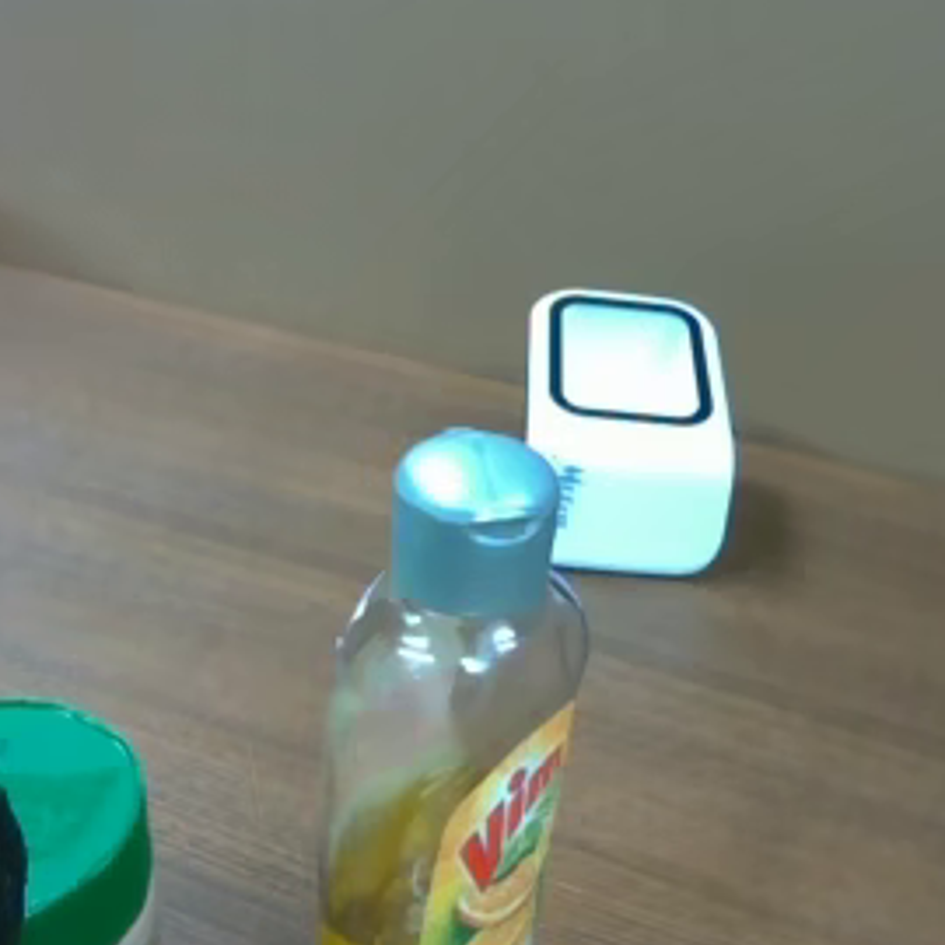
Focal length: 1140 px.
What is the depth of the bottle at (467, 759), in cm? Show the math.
True size: about 4.6 cm
Opposite edges: (329, 743), (558, 771)
Size in pixels = sqrt((558 - 329)^2 + (771 - 743)^2) = 231 px
Distance = focal length * true size / size in pixels = 1140 * 4.6 / 231 = 22.7 cm
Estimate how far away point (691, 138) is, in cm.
58.1
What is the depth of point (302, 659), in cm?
41.4
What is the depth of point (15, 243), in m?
0.738
